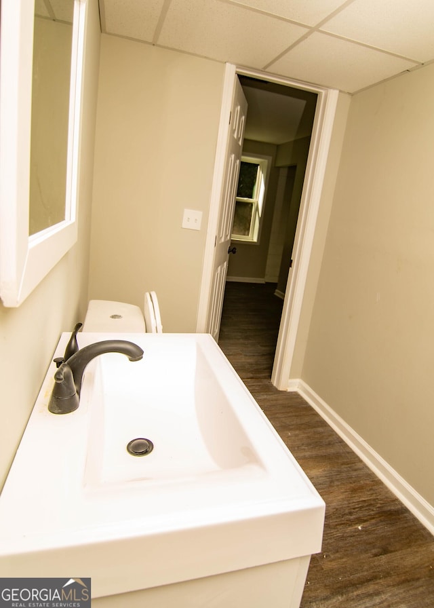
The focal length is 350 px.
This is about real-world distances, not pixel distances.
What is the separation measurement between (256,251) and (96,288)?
15.1 feet

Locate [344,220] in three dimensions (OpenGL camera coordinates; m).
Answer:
(0.86, 0.56, -2.41)

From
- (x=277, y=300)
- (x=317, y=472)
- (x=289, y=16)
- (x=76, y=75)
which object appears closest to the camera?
(x=76, y=75)

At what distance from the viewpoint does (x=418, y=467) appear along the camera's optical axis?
1.79m

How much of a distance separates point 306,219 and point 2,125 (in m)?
2.35

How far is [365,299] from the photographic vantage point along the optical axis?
2186 mm

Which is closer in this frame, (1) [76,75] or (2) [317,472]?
(1) [76,75]

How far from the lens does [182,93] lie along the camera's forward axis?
84.7 inches

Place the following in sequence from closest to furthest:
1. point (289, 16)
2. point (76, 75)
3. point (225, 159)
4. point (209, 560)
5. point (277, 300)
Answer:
point (209, 560)
point (76, 75)
point (289, 16)
point (225, 159)
point (277, 300)

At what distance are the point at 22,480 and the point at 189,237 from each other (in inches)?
77.2

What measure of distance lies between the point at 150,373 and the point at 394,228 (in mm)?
1621

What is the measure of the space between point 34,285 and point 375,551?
1769 millimetres

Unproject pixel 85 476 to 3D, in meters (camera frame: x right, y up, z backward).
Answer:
(-0.24, -0.32, -0.65)

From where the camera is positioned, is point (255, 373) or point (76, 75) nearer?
point (76, 75)

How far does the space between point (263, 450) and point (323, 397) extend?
2000 mm

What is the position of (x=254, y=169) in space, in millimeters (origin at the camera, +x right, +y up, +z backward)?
(670, 2383, -6312)

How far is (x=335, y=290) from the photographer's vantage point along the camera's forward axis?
8.08 feet

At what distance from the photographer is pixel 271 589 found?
0.63m

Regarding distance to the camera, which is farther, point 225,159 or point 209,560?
point 225,159

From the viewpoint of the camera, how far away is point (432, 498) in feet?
5.58

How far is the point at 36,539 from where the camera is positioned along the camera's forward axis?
478 mm

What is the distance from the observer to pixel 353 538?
1.59m

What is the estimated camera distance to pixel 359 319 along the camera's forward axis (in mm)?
2230
